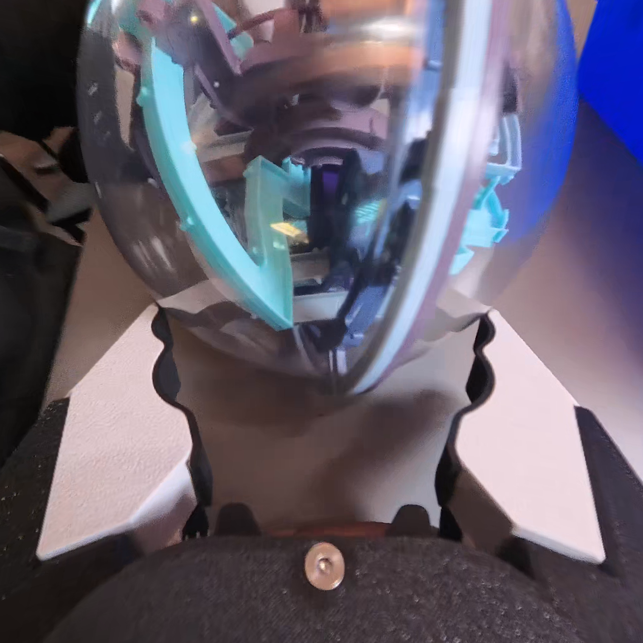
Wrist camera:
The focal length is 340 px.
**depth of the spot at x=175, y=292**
The camera is 9.8 cm from the spot at x=175, y=292.

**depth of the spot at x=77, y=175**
The camera is 31.1 cm from the spot at x=77, y=175.

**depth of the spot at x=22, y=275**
The camera is 22.4 cm from the spot at x=22, y=275.

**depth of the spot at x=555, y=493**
The camera is 6.2 cm from the spot at x=555, y=493.

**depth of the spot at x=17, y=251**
The camera is 22.7 cm from the spot at x=17, y=251.

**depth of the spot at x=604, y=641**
The camera is 4.4 cm from the spot at x=604, y=641.

